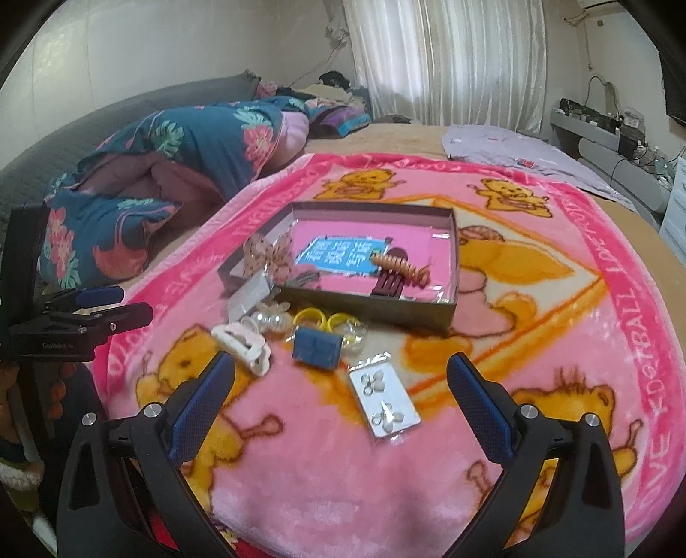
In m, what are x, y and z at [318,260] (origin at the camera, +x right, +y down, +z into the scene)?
(-0.032, -0.031, 0.380)

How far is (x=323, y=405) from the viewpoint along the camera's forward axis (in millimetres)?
208

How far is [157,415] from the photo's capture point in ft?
0.20

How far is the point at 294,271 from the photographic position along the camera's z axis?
0.32m

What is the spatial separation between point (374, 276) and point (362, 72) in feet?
9.17

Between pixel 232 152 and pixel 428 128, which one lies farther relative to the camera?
pixel 428 128

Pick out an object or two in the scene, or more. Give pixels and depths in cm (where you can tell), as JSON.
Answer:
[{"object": "tray", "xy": [450, 253]}, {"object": "blue card", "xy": [343, 257], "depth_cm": 37.8}]

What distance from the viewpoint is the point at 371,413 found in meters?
0.19

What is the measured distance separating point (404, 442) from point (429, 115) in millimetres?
2852

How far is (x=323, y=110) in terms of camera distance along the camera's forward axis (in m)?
1.27

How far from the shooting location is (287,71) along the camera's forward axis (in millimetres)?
2144

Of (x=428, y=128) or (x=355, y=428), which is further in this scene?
(x=428, y=128)

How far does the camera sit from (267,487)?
16.0 centimetres

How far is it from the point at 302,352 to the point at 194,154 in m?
0.55

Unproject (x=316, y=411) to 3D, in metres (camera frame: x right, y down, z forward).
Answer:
(-0.021, 0.110, 0.204)

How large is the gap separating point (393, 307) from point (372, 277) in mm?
87

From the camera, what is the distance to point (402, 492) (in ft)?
0.47

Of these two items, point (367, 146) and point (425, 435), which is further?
point (367, 146)
